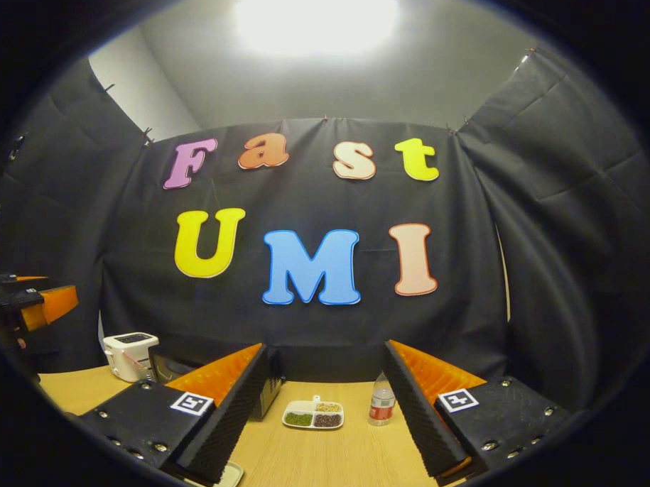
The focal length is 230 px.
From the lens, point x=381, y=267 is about 88.1 cm away.
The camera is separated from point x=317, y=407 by 50.1 cm.
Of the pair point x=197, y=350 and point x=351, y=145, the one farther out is point x=351, y=145.
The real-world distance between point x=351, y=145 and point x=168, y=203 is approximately 105.5 cm.
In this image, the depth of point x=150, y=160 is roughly 110.1 cm.
